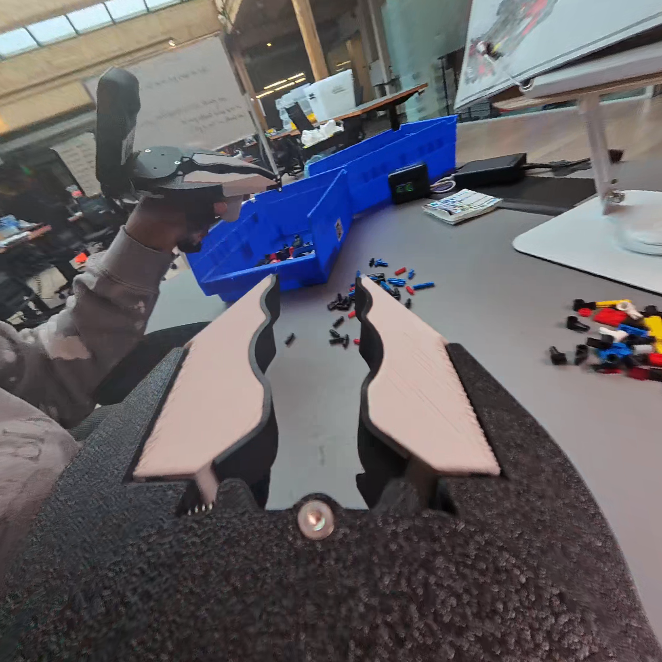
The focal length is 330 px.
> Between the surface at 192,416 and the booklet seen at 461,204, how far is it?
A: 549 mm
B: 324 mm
A
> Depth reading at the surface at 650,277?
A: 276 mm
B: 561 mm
A
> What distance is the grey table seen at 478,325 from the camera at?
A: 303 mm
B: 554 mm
A
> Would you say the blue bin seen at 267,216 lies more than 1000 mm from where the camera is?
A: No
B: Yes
A
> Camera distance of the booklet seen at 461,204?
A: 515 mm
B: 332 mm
A
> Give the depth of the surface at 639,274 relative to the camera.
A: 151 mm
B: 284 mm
B
